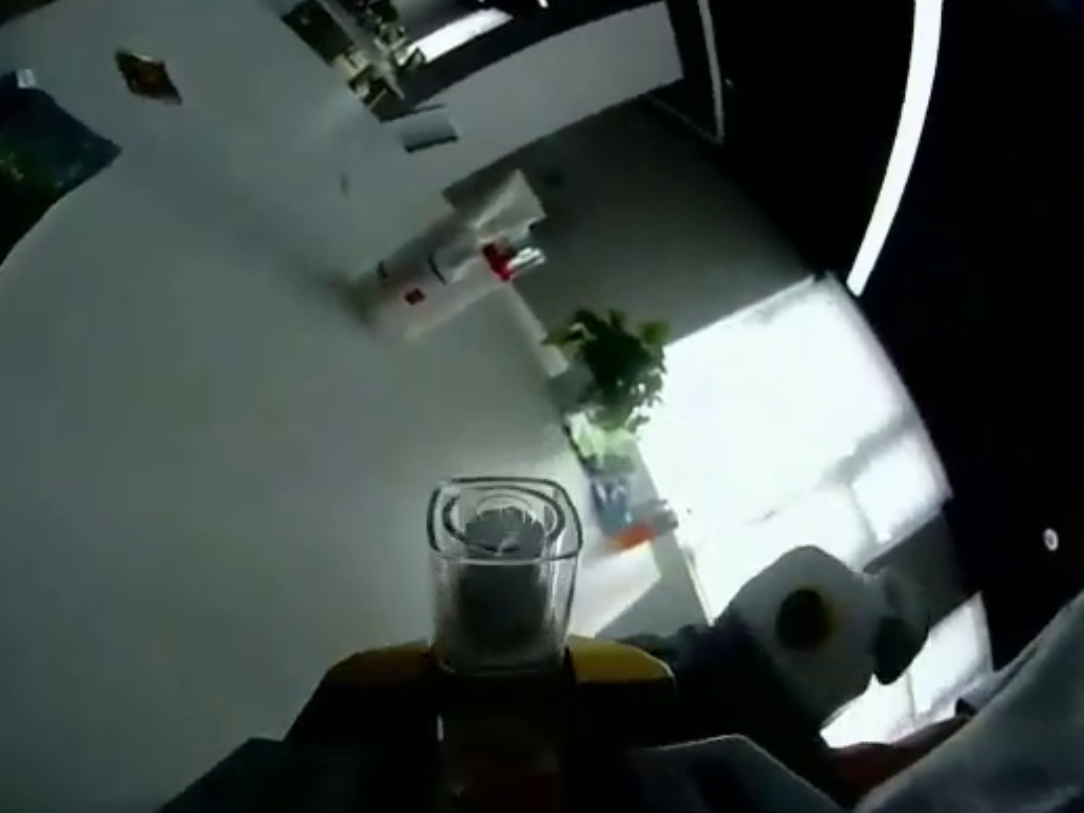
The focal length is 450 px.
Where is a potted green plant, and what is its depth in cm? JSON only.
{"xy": [616, 374], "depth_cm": 121.7}
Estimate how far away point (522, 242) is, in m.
0.390
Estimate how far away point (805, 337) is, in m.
2.288
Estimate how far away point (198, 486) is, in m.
0.160
